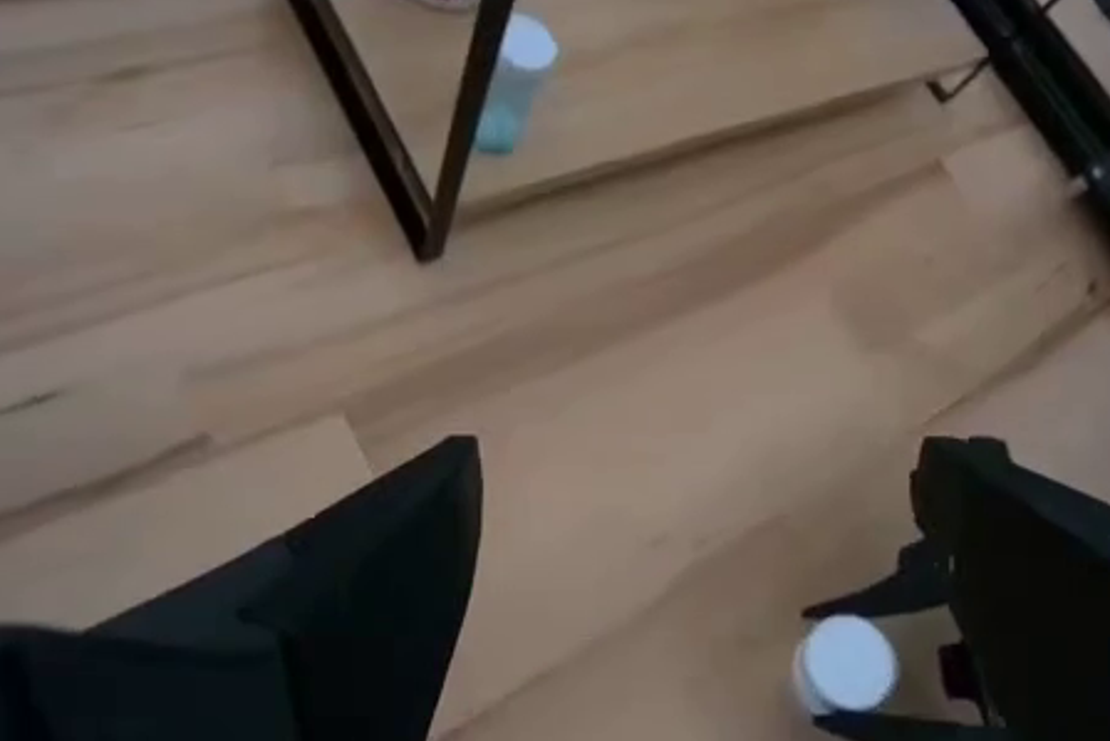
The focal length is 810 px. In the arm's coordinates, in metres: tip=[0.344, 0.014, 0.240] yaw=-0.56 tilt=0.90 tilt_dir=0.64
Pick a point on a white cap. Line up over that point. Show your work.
White cap: at (848, 655)
Where the gripper would land: (401, 652)
Offset right in the picture: about 0.160 m
Offset up in the picture: about 0.000 m
Picture right, in the arm's axes = (cos(yaw), sin(yaw)) = (cos(-0.56), sin(-0.56)) = (0.847, -0.531)
Picture up, in the arm's axes = (-sin(yaw), cos(yaw)) = (0.531, 0.847)
Move = offset right * picture right + offset up * picture up = 0.160 * (0.847, -0.531) + 0.000 * (0.531, 0.847) = (0.136, -0.085) m
New position = tip + move = (0.344, 0.014) + (0.136, -0.085) = (0.480, -0.071) m
Distance to move = sqrt(0.136^2 + (-0.085)^2) = 0.160 m
Lined up to begin with (within 0.02 m)? 0.160 >= 0.02, so no
